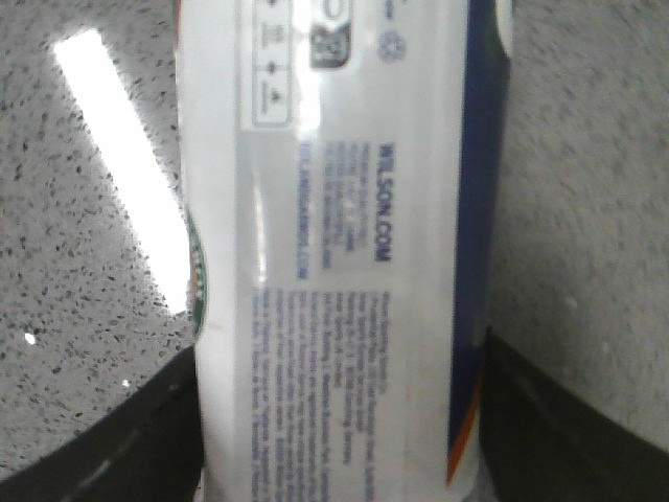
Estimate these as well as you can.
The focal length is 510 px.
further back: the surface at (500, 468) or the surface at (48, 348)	surface at (48, 348)
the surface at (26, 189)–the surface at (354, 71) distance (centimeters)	16.5
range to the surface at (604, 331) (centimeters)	22.4
